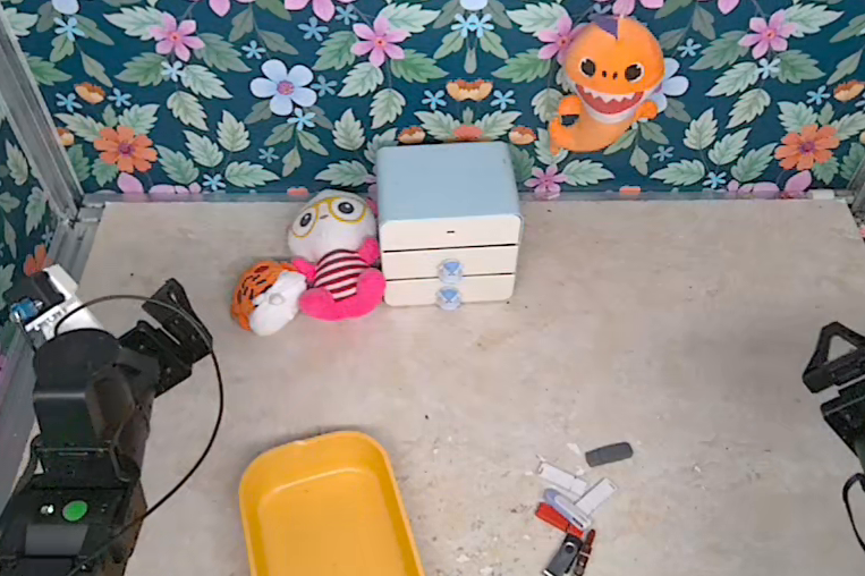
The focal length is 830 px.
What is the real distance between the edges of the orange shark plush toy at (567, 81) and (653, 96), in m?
0.105
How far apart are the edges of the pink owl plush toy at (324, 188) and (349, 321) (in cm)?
18.6
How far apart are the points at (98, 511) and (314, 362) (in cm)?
52.0
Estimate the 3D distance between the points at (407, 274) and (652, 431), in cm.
35.0
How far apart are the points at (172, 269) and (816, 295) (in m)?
0.880
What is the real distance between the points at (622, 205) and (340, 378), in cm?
49.9
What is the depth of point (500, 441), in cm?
98.4
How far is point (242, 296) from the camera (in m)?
1.058
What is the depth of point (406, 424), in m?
1.001
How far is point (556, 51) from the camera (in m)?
1.081
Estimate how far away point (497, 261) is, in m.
1.047
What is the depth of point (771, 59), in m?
1.094
